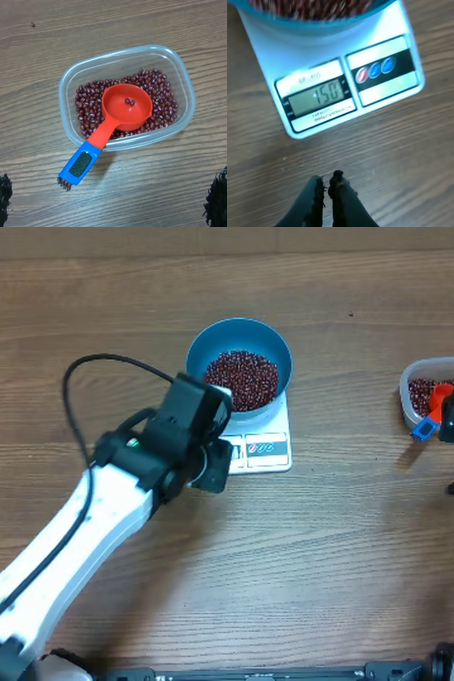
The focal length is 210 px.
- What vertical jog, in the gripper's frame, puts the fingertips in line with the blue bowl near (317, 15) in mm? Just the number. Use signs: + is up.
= 71
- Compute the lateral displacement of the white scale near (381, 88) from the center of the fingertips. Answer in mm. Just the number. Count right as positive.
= 53
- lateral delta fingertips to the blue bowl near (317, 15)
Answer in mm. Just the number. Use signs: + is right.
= -10
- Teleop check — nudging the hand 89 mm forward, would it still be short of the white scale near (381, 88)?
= Yes
